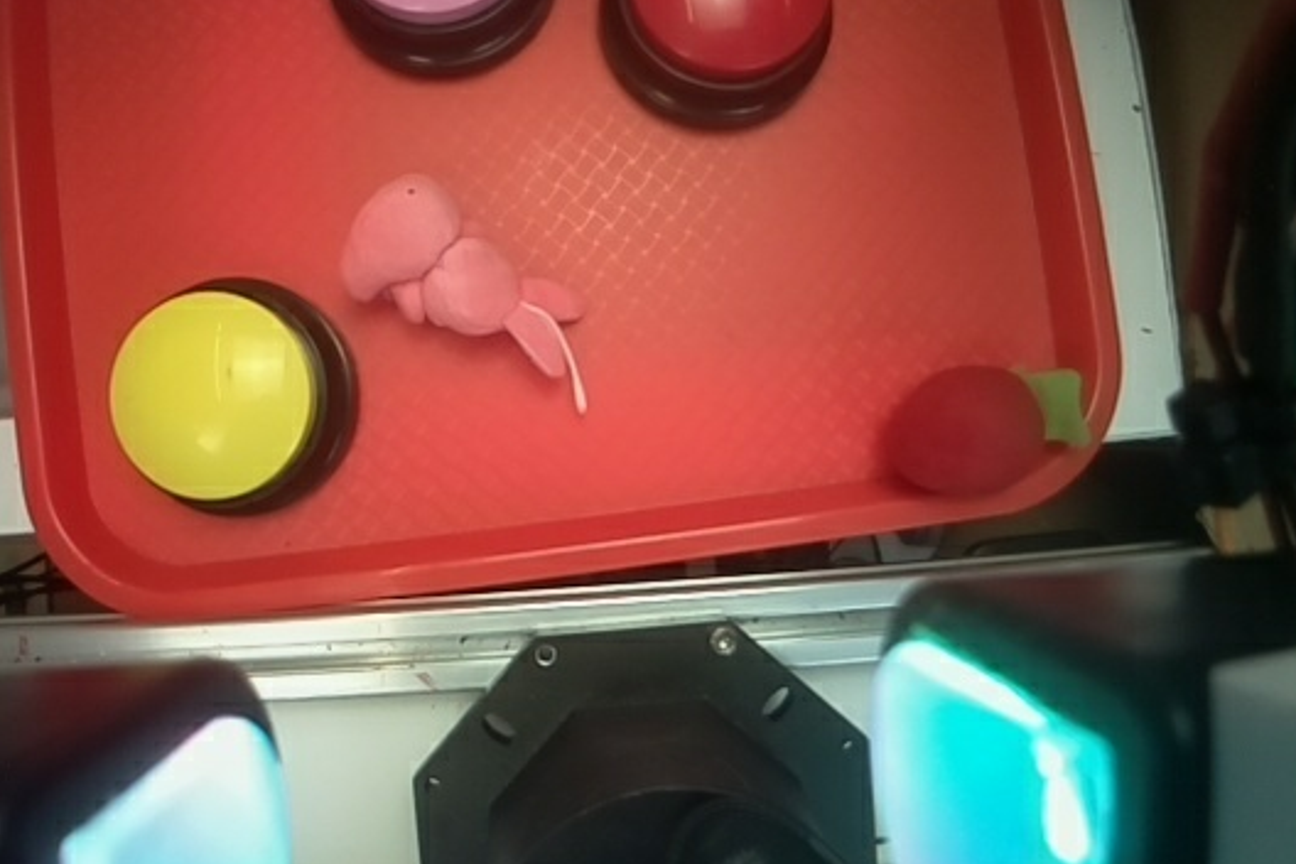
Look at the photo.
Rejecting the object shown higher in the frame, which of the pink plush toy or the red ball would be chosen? the red ball
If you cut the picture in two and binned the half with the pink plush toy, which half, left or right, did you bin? left
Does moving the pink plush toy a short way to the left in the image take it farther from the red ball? yes
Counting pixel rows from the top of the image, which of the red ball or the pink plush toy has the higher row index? the red ball
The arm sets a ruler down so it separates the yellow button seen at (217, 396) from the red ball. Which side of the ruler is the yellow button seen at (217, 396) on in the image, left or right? left
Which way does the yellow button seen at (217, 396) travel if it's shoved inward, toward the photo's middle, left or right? right
